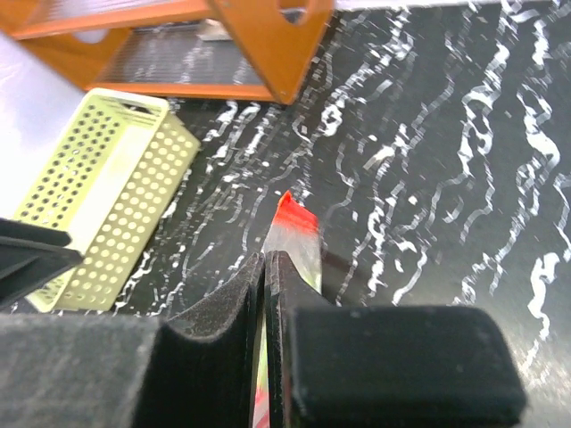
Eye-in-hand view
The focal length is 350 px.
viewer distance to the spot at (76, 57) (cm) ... 66.6
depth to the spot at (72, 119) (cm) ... 54.6
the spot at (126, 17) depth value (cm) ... 41.8
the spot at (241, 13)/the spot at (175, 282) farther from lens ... spot at (175, 282)
